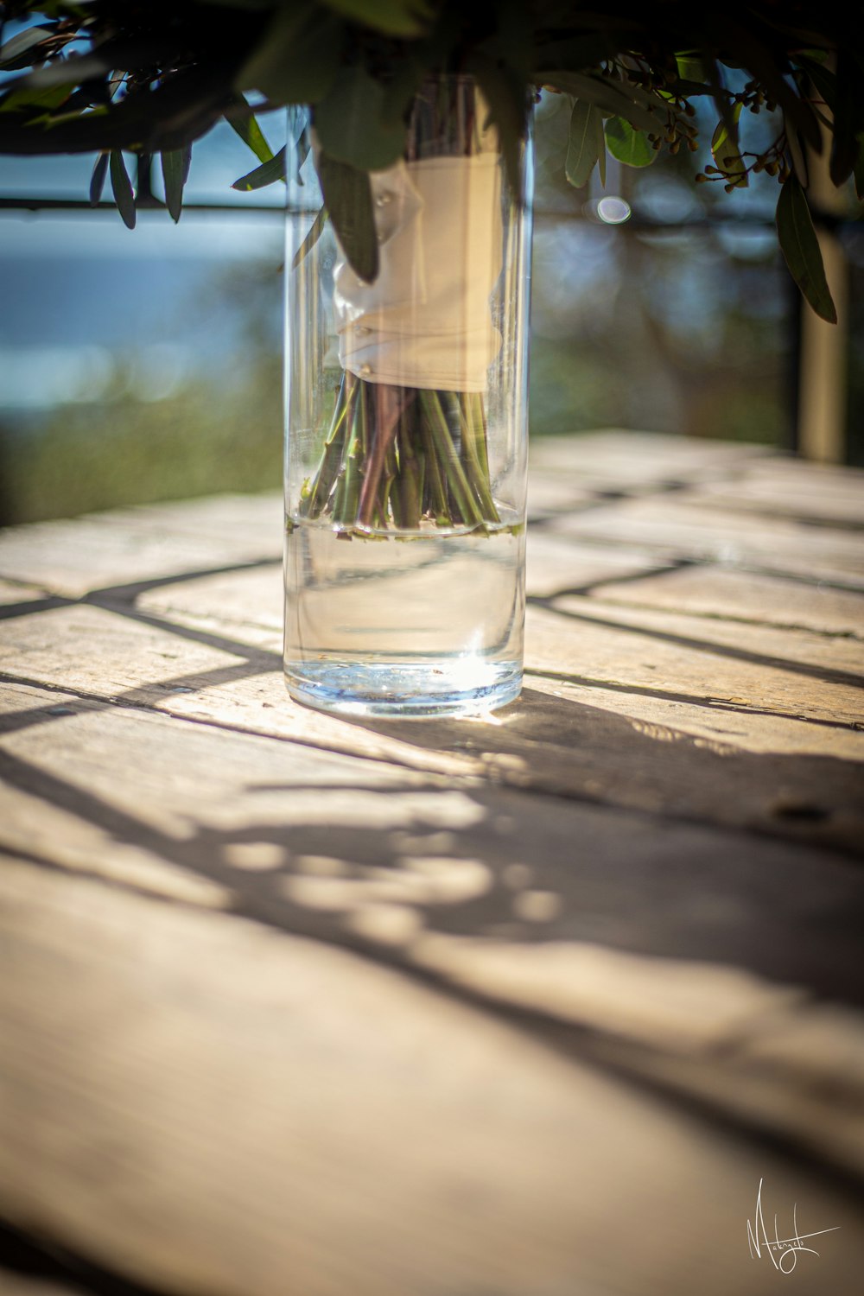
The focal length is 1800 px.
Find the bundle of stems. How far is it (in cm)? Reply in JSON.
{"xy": [409, 422], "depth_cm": 74.2}
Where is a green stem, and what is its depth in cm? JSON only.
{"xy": [380, 447], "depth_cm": 74.3}
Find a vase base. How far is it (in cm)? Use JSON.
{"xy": [404, 687], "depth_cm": 76.3}
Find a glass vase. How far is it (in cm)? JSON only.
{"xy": [414, 429], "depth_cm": 74.3}
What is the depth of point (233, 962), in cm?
56.3
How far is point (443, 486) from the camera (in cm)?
74.9
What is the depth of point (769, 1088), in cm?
51.6
